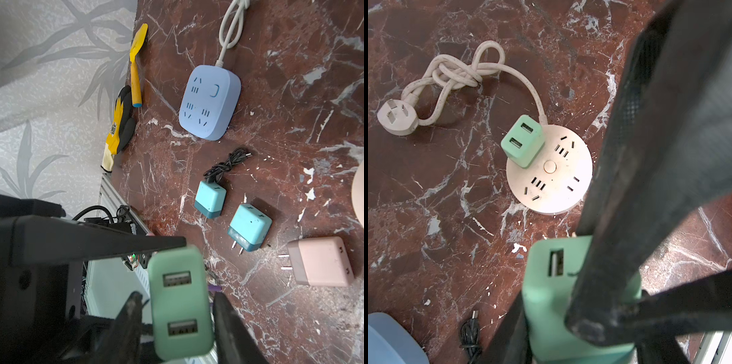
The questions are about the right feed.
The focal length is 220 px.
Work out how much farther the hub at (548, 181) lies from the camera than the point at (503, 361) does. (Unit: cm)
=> Approx. 20.0 cm
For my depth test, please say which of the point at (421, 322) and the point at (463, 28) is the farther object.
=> The point at (463, 28)
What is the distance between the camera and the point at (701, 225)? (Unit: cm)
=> Approx. 26.5 cm
